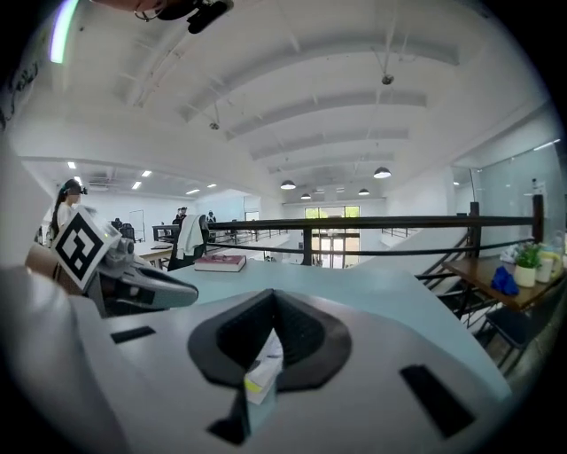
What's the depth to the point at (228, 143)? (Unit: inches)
149.5 inches
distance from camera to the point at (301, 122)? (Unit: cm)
322.8 centimeters
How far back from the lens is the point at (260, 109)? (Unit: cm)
271.9 centimeters
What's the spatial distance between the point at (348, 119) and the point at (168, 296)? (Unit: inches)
182.6 inches
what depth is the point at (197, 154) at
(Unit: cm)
298.8 centimeters
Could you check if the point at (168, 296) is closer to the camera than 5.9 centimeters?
no
